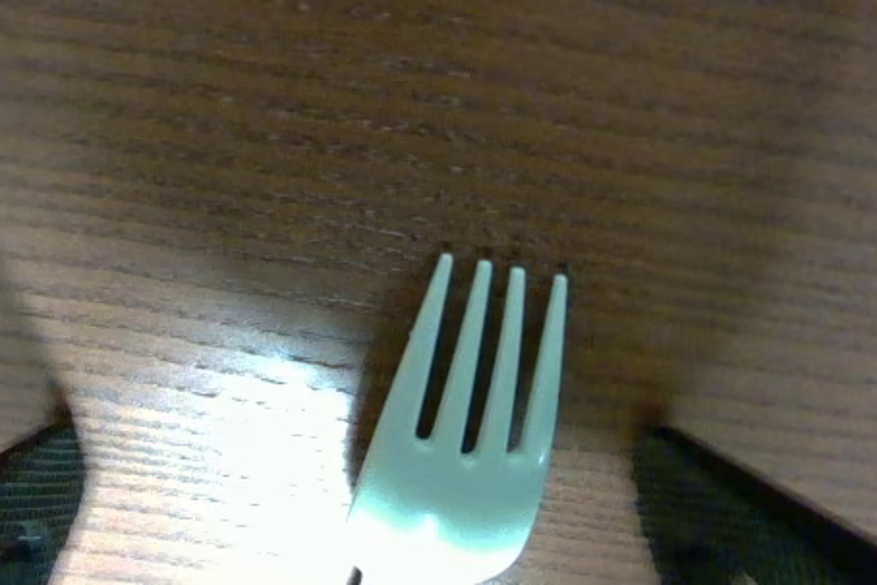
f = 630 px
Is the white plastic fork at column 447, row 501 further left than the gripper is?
no
